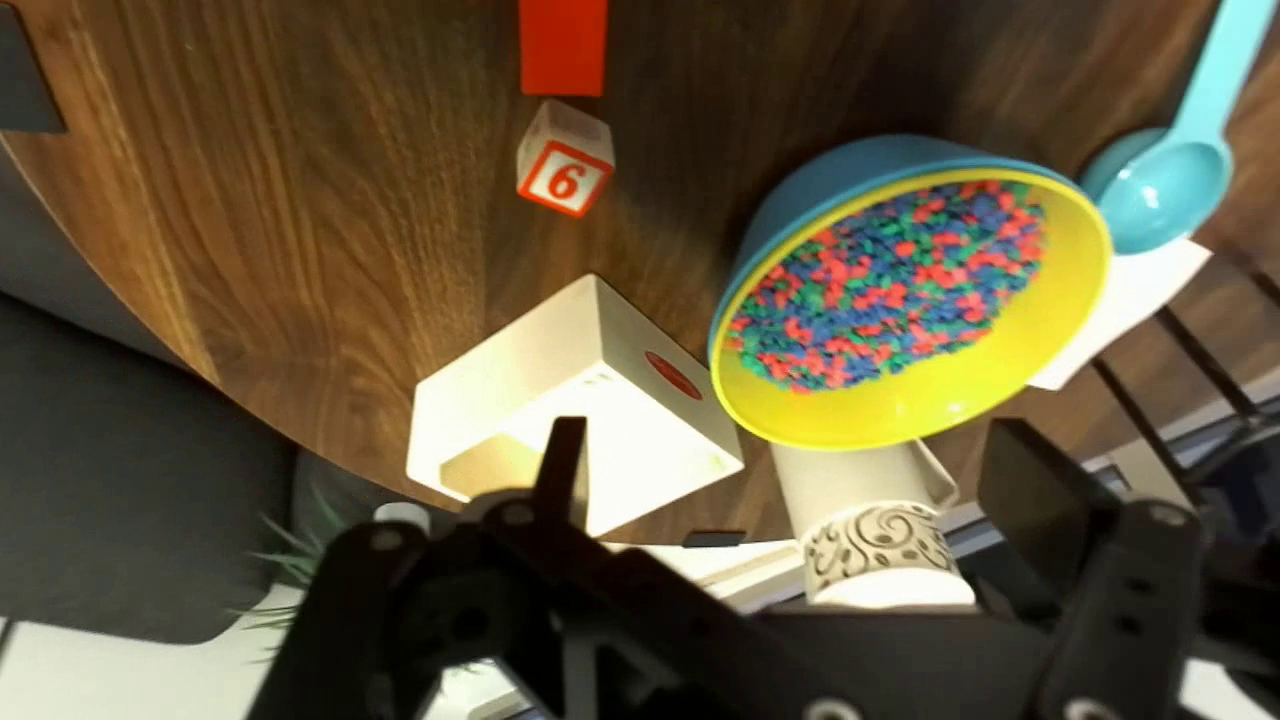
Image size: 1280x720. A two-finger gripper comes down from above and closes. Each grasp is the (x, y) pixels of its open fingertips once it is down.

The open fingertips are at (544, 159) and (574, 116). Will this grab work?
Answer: No

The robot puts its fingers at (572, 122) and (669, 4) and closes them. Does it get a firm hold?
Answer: No

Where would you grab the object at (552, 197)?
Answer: [[503, 118], [619, 162]]

